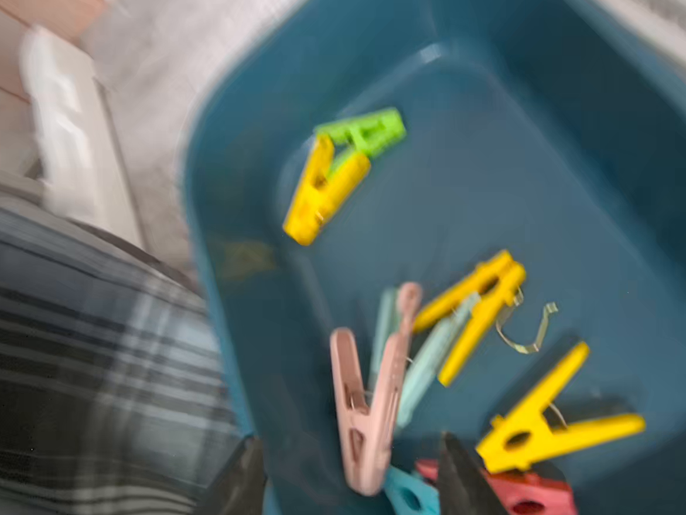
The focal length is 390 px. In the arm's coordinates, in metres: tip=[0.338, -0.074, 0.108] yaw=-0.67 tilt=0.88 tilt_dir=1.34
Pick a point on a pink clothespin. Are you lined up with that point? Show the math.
Pink clothespin: at (365, 420)
Spot straight below the gripper: (451, 417)
Gap right in the image: about -0.033 m
Gap up in the image: about 0.000 m
Image right, in the arm's axes = (cos(yaw), sin(yaw)) = (cos(-0.67), sin(-0.67)) = (0.784, -0.621)
Image up, in the arm's axes = (-sin(yaw), cos(yaw)) = (0.621, 0.784)
Move = gap right * image right + gap up * image up = -0.033 * (0.784, -0.621) + 0.000 * (0.621, 0.784) = (-0.026, 0.020) m
Target = tip + move = (0.338, -0.074) + (-0.026, 0.020) = (0.312, -0.054) m
Distance to move = sqrt((-0.026)^2 + 0.020^2) = 0.033 m
Lined up (within 0.02 m)? 0.033 >= 0.02, so no
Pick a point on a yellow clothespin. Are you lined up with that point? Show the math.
Yellow clothespin: at (521, 441)
Spot straight below the gripper: (451, 417)
Gap right in the image: about 0.028 m
Gap up in the image: about -0.007 m
Image right, in the arm's axes = (cos(yaw), sin(yaw)) = (cos(-0.67), sin(-0.67)) = (0.784, -0.621)
Image up, in the arm's axes = (-sin(yaw), cos(yaw)) = (0.621, 0.784)
Move = gap right * image right + gap up * image up = 0.028 * (0.784, -0.621) + (-0.007) * (0.621, 0.784) = (0.018, -0.023) m
Target = tip + move = (0.338, -0.074) + (0.018, -0.023) = (0.356, -0.097) m
Distance to move = sqrt(0.018^2 + (-0.023)^2) = 0.029 m
Lined up (within 0.02 m)? 0.029 >= 0.02, so no
